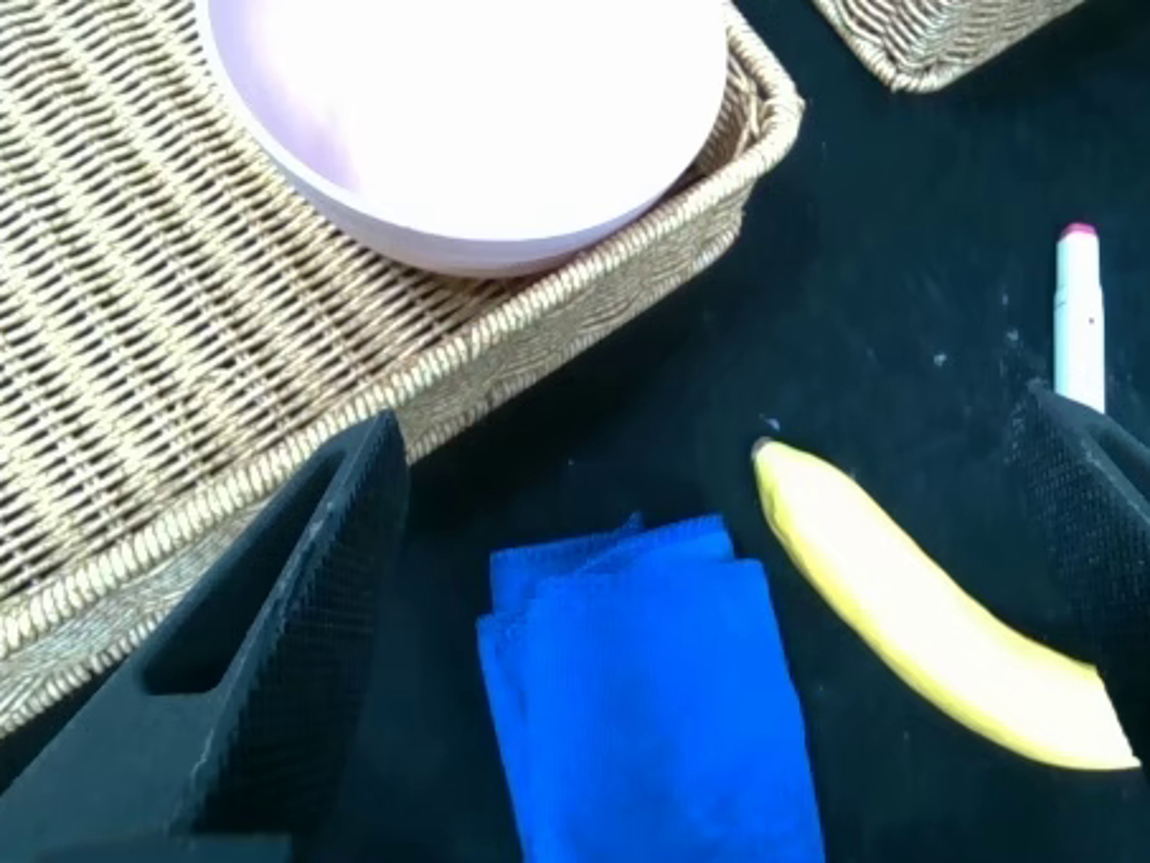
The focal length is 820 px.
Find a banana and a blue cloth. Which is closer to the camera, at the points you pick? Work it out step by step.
Banana: pixel (1021, 694), depth ≈ 26.6 cm
Blue cloth: pixel (648, 724), depth ≈ 23.4 cm
Comparison: 23.4 < 26.6
Closer to the camera: blue cloth
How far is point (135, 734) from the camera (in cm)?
6.9
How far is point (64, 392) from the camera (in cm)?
25.7
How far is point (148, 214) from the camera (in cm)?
27.7
